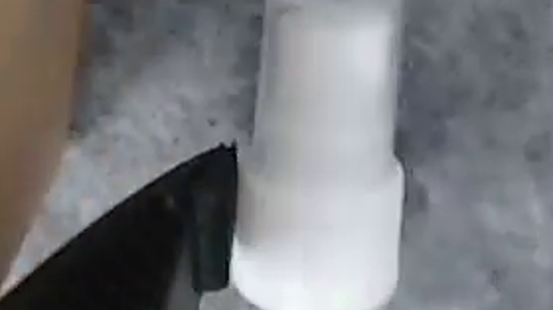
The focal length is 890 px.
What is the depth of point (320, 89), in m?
0.12
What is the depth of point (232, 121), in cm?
12.6
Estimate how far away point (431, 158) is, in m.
0.13
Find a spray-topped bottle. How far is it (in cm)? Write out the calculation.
Location: (322, 172)
Opposite edges: (236, 235), (397, 246)
Size in pixels = √((397 − 236)² + (246 − 235)²) = 161 px
True size ≈ 2.3 cm
Distance = focal length × true size ÷ size in pixels = 890 × 2.3 ÷ 161 = 12.7 cm
